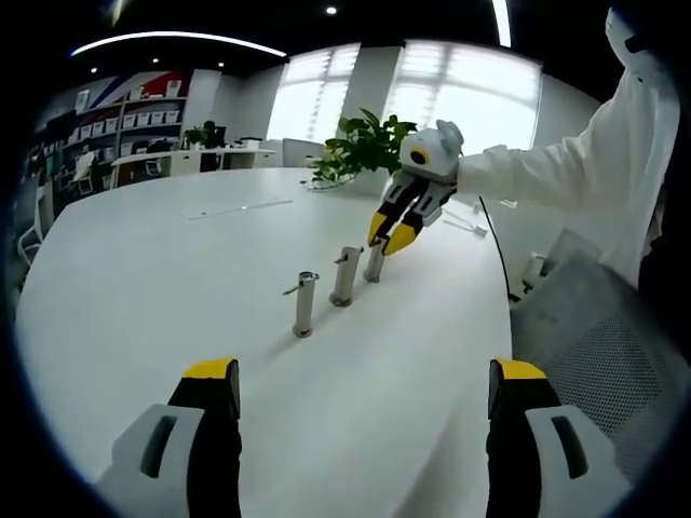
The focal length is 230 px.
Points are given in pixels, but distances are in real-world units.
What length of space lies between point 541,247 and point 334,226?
7.660 feet

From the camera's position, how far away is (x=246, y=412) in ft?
0.396

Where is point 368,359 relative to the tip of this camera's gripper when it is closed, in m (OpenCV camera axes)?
(0.004, 0.029, 0.080)

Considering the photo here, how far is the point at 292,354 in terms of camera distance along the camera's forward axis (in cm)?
18.1

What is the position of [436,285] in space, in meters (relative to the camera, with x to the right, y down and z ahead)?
(0.123, 0.034, 0.354)

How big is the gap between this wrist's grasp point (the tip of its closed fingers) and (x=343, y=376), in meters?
0.070

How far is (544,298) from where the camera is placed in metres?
0.271

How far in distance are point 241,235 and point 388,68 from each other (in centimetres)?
296.1

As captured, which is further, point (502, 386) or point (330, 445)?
point (330, 445)

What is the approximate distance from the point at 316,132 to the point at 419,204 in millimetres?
3317

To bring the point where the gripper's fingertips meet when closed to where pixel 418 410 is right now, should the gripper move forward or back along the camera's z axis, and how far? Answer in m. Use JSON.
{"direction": "forward", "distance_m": 0.039}

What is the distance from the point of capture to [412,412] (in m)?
0.152

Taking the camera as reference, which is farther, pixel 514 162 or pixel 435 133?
pixel 514 162

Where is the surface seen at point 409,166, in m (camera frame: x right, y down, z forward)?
(0.070, -0.139, 0.302)

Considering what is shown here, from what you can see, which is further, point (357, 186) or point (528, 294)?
point (357, 186)

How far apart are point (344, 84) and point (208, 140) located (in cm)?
209.8

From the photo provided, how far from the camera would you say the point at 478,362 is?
0.215 meters

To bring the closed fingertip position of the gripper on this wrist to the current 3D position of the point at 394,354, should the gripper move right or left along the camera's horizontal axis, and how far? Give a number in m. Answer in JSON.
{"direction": "right", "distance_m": 0.030}

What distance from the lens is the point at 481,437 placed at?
0.131m

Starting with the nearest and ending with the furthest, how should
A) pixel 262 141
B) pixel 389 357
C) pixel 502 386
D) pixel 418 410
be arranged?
pixel 502 386 < pixel 418 410 < pixel 389 357 < pixel 262 141

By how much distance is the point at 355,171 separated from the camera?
799 millimetres

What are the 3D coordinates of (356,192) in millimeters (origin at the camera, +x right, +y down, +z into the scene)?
(-15, -294, 913)

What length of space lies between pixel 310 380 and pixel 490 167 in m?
0.369

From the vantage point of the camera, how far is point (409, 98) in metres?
2.120

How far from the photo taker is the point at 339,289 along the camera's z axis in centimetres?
25.0

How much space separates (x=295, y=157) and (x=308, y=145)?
16.1cm

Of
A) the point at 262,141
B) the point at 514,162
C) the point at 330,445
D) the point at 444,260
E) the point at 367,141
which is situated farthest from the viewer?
the point at 262,141
